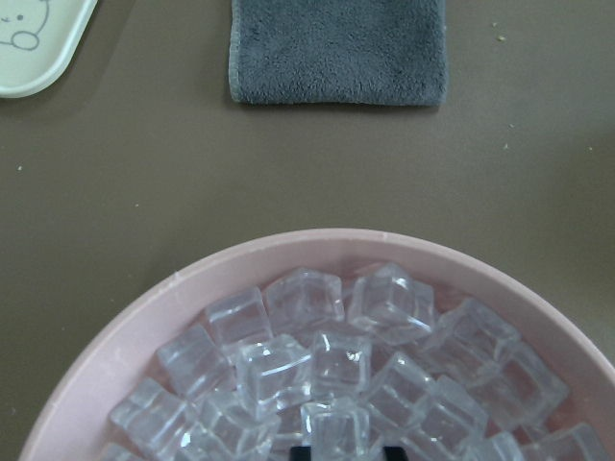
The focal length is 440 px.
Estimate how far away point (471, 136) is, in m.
0.25
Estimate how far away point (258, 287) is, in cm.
17.5
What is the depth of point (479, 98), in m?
0.26
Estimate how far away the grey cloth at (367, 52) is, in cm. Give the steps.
True size ≈ 12.1 cm
Endpoints: (230, 52), (445, 52)
Size in pixels = 445 - 230 = 215 px
Distance = focal length × true size / size in pixels = 440 × 12.1 / 215 = 24.8 cm
